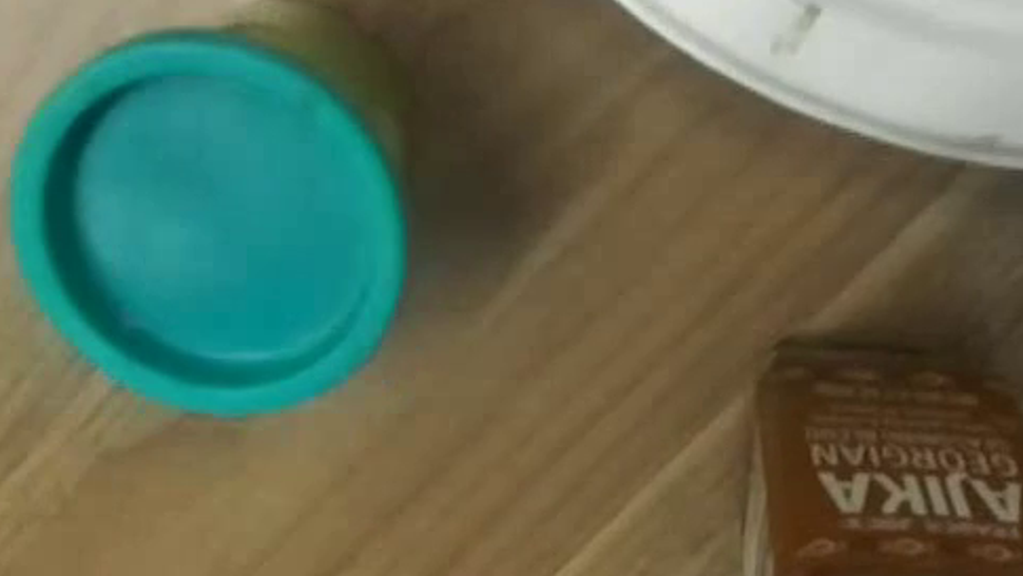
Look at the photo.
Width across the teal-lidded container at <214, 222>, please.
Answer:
5.1cm
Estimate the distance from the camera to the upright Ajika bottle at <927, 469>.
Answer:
22.0cm
